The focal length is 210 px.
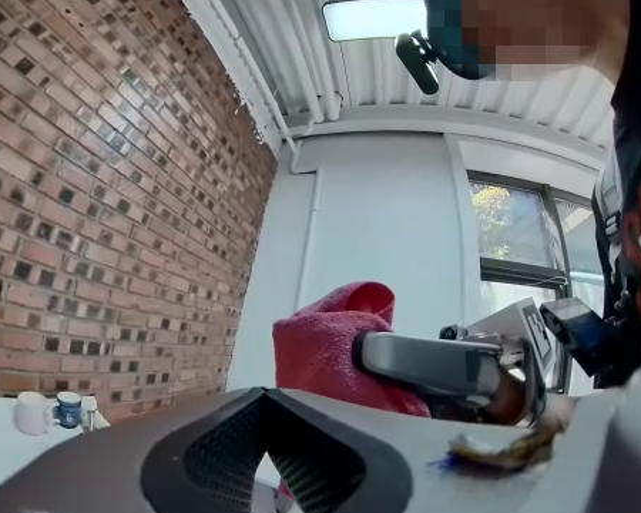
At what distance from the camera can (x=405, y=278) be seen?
117.4 cm

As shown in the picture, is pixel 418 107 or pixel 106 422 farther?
pixel 418 107

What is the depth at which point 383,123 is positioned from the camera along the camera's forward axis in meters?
1.500

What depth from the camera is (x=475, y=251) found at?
112.4cm

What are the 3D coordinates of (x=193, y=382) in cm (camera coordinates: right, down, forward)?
(-63.5, 64.2, 85.7)

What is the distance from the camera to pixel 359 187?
1.450 m

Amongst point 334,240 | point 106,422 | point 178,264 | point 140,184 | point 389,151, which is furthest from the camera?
point 389,151

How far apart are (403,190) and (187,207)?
1263 mm

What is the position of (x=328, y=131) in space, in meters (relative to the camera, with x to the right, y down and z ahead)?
(0.084, -0.990, 1.622)

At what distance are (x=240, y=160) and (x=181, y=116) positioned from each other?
468mm

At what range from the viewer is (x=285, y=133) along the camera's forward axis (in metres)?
1.454

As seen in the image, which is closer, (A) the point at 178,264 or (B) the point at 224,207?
(A) the point at 178,264

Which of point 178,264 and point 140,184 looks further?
point 178,264

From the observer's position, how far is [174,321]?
30.25 inches

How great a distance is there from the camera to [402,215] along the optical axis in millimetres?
1312

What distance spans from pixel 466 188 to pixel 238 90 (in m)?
1.520

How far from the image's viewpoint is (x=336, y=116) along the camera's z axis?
144.2 centimetres

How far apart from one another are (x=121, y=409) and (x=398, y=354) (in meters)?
0.983

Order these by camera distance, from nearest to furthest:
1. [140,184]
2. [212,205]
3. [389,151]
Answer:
[140,184]
[212,205]
[389,151]

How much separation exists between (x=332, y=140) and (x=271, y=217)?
819mm

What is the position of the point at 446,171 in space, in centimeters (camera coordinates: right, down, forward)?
(86.4, -58.2, 137.2)

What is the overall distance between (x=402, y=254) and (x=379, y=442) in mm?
1256

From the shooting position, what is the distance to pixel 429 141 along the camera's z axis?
1501mm
